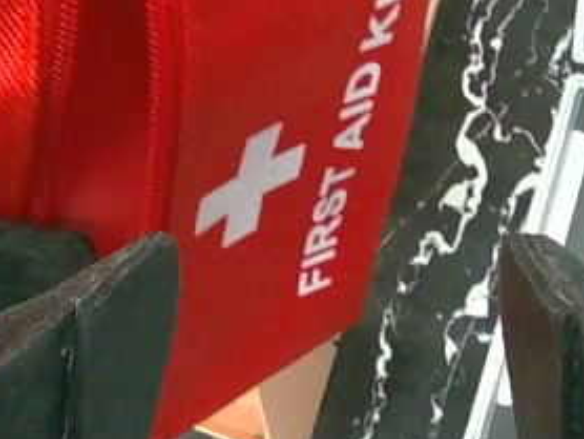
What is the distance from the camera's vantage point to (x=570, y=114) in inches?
12.79

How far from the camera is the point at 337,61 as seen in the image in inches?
7.50

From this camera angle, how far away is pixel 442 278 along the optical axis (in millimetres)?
461

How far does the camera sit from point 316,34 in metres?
0.179

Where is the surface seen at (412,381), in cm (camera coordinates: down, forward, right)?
(8.7, 45.3, 6.6)

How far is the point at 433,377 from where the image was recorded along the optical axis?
0.447m

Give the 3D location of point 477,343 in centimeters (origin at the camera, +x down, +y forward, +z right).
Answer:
(6.6, 44.0, 10.0)

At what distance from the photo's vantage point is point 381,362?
0.465 m

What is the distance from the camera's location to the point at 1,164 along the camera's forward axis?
0.154 m

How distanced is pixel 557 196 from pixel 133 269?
9.53 inches

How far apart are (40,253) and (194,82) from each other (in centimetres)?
4.7

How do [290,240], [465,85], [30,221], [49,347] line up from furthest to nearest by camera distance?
[465,85] > [290,240] > [30,221] > [49,347]

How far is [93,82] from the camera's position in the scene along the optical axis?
0.501 feet

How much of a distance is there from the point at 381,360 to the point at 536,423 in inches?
13.78

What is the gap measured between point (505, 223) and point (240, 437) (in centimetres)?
18.4

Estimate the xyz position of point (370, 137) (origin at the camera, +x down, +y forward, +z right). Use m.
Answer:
(-0.022, 0.222, 0.022)

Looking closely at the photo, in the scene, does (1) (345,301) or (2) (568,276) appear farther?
(1) (345,301)

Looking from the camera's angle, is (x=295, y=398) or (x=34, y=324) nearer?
(x=34, y=324)

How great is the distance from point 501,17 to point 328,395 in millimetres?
246

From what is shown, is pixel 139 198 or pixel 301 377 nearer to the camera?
pixel 139 198

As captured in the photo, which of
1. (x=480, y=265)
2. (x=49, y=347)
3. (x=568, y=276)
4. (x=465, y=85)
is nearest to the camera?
(x=49, y=347)

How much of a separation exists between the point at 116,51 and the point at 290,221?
0.082 meters

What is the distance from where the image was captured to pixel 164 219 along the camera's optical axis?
6.94 inches
